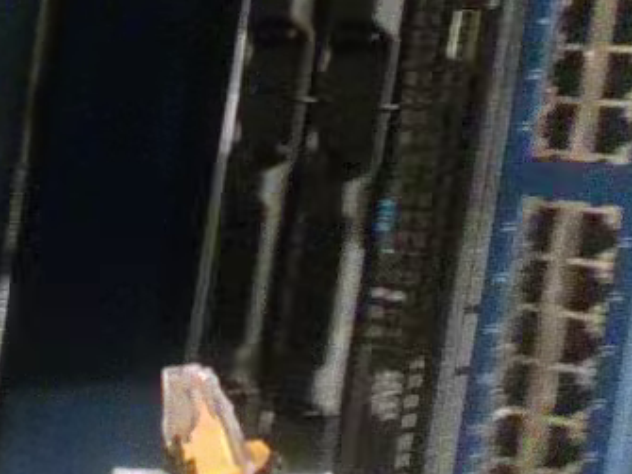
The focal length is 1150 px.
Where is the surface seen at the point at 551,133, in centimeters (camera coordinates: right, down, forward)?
(6.2, -2.8, 31.2)

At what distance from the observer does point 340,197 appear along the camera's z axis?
12.96 inches

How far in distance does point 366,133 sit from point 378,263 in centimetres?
3.7

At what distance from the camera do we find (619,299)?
306 mm

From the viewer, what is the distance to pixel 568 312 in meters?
0.312

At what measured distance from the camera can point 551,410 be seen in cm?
31.4

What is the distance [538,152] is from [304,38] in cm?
7.5

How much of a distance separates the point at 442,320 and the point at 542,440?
42 millimetres

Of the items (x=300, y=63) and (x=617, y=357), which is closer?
(x=617, y=357)

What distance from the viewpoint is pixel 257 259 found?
340mm

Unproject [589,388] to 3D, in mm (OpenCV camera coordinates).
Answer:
(72, 40, 310)

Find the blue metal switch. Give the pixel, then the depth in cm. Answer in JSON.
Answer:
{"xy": [598, 253], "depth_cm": 30.7}

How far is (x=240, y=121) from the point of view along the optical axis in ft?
1.139

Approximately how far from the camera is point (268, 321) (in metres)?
0.338

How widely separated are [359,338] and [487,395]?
0.127 ft

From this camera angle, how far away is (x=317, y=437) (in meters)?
0.334
